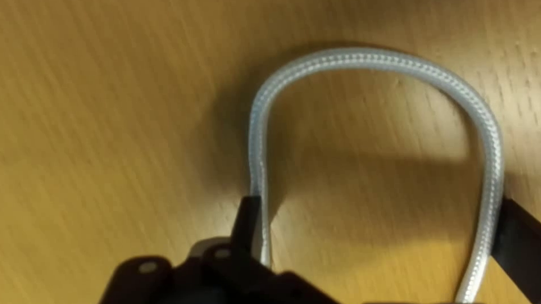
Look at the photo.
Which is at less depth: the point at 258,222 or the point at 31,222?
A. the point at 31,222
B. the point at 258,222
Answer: B
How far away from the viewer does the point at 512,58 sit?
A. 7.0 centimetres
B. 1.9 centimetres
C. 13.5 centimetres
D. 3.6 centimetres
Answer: C
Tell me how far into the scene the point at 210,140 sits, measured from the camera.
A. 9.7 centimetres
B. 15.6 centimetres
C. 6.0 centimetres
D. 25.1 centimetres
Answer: B
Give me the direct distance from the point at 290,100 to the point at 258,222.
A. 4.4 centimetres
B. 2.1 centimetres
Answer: A
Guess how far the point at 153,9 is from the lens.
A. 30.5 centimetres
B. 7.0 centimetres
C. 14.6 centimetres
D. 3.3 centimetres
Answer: C
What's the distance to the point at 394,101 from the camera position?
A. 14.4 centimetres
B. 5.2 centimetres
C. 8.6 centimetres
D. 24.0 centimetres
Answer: A
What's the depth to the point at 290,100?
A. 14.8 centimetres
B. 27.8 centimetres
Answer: A
